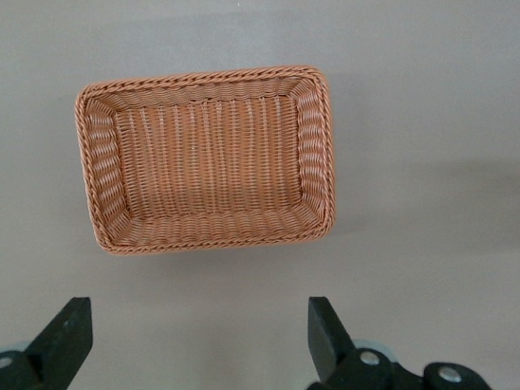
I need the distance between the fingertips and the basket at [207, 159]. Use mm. 399 millimeters
